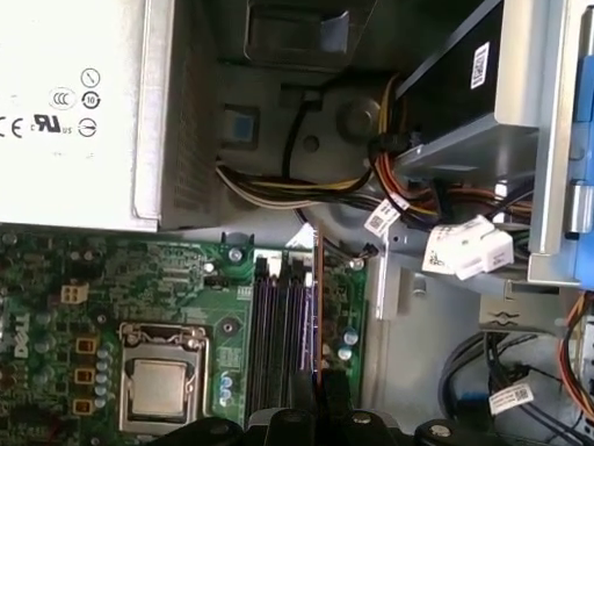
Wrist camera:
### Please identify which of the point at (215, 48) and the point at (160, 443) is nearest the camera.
point at (160, 443)

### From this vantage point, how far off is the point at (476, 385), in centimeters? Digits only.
29.7

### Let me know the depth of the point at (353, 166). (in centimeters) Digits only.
28.5

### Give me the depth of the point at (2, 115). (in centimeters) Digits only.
12.4

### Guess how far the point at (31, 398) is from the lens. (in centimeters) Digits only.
26.3

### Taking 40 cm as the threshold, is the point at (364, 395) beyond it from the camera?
no

